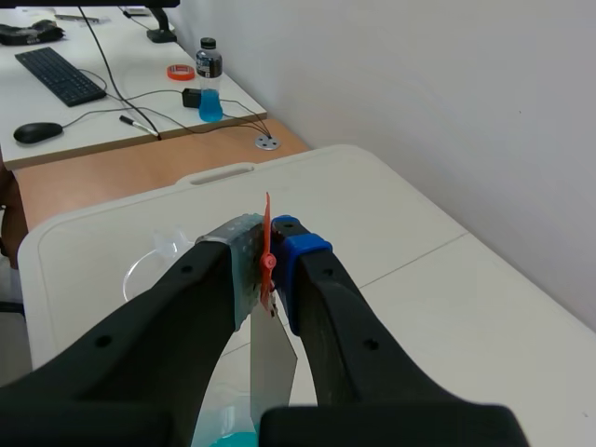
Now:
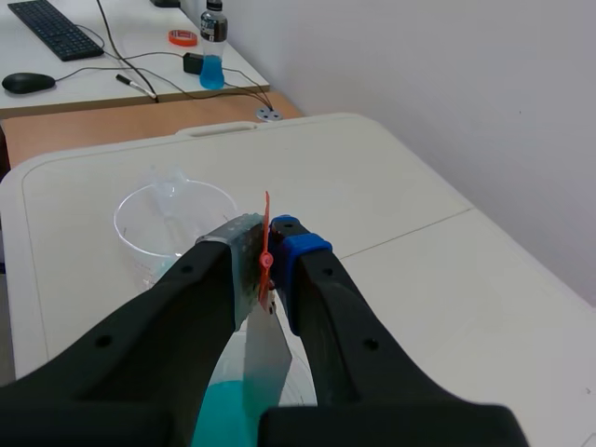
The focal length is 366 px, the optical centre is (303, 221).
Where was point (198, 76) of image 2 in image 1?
[198, 110]
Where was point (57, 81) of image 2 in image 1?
[64, 127]
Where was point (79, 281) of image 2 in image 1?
hidden
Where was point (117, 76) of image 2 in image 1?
[121, 117]
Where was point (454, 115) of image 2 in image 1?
[446, 138]
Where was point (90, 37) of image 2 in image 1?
[93, 81]
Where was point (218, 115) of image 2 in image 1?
[219, 147]
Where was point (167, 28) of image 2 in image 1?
[165, 64]
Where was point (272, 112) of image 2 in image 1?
[270, 139]
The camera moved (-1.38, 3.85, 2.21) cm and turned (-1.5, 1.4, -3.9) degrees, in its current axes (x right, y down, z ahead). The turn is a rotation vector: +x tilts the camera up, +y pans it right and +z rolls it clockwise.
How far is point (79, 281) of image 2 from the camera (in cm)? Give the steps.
Same point in image 1: hidden, so can't triangulate
Depth ~ 33.1 cm
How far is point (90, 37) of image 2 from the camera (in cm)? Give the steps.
Same point in image 1: (93, 81)
Lens distortion: small
Without the rotation = (93, 81) rotated by (1.5, -1.4, 3.9) degrees = (89, 53)
Parallax in y = 53 - 37 = 16 px
Pixels from centre = 53 - 221 = -168 px
Depth = (focal length * move down - pixels from centre * move ahead) / parallax = (366 * 3.85 - (-168) * 2.21) / 16 = (1409.1 - (-371.28)) / 16 = 1780.38 / 16 = 111.3 cm
